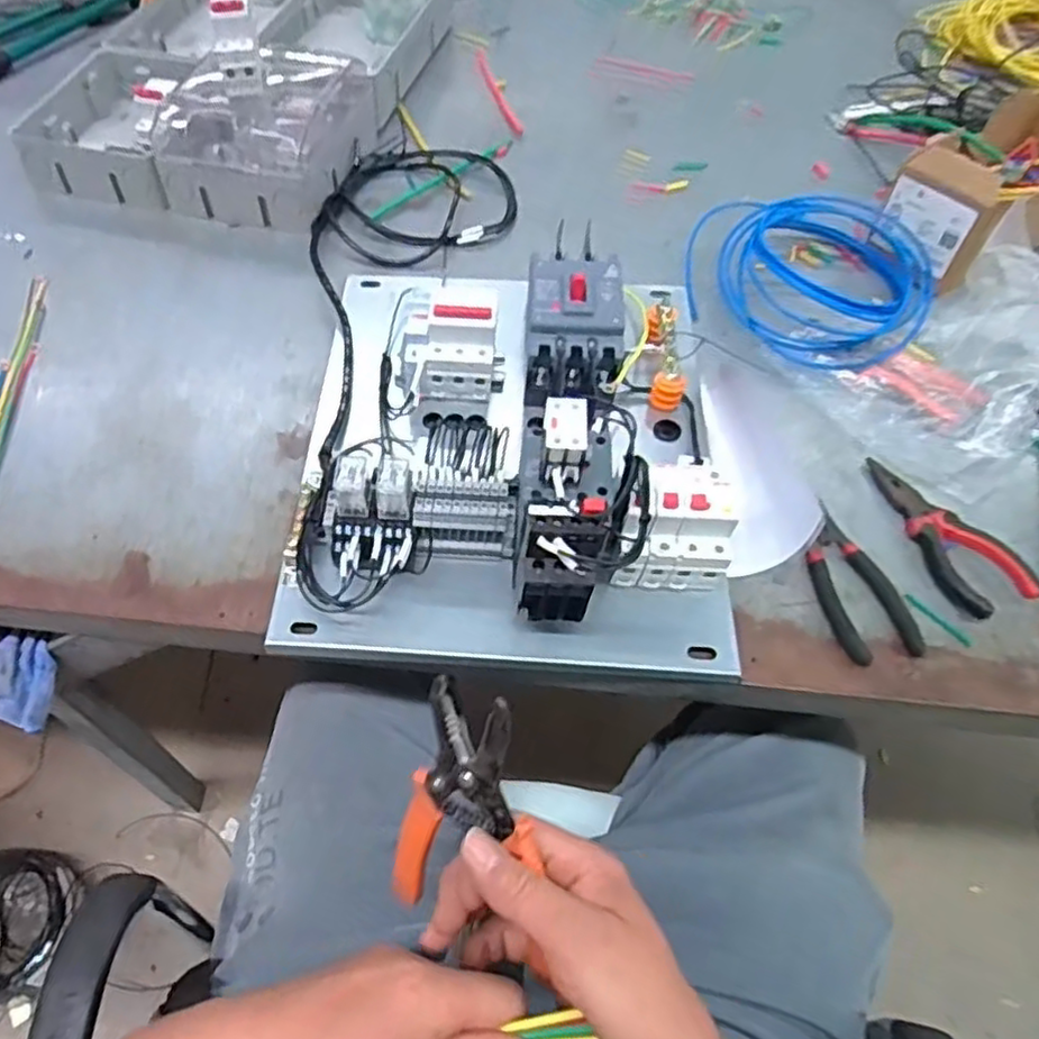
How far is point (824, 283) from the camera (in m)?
0.668
